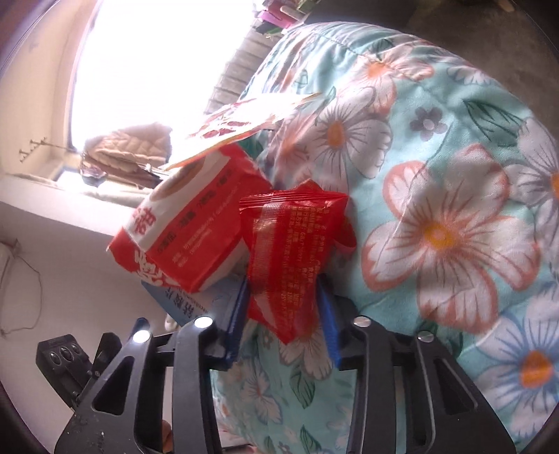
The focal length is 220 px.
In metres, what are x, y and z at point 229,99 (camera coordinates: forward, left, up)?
(1.858, 0.584, 1.333)

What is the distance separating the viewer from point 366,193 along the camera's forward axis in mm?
108

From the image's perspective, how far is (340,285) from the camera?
0.111 meters

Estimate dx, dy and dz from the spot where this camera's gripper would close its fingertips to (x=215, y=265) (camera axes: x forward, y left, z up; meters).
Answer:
(0.019, 0.052, 0.011)

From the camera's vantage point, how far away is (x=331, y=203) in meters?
0.100

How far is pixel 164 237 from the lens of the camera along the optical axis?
14.0cm

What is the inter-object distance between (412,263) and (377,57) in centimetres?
14.2

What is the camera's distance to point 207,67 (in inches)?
60.84

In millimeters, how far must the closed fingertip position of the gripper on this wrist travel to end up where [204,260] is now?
64

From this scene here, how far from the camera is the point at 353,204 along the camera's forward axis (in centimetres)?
11.4

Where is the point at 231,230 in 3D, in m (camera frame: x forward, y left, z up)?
(0.153, 0.040, 0.000)

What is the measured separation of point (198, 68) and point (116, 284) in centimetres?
203.5

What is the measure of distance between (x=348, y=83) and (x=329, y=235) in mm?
118

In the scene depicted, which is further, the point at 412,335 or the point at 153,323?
the point at 153,323

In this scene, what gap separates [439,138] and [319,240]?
0.078 meters

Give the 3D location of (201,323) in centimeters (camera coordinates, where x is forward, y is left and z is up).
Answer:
(7.3, 3.3, -3.7)

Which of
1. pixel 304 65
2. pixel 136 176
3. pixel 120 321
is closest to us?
pixel 304 65

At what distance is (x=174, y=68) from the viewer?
144.4cm

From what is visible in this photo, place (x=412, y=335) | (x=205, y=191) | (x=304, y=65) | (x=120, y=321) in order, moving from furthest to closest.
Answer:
(x=120, y=321) → (x=304, y=65) → (x=205, y=191) → (x=412, y=335)

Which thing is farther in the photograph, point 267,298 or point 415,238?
point 267,298

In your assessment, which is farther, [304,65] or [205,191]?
[304,65]

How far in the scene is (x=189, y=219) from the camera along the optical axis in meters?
0.146

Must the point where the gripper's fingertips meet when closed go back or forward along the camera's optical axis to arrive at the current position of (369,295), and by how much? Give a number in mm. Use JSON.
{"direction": "back", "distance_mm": 35}

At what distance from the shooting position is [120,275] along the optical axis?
116.7cm

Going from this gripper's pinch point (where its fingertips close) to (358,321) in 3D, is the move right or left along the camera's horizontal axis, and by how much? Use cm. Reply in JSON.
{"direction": "right", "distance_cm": 2.7}

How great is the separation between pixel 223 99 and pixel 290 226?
227.7 centimetres

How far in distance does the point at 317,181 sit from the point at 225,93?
2228 millimetres
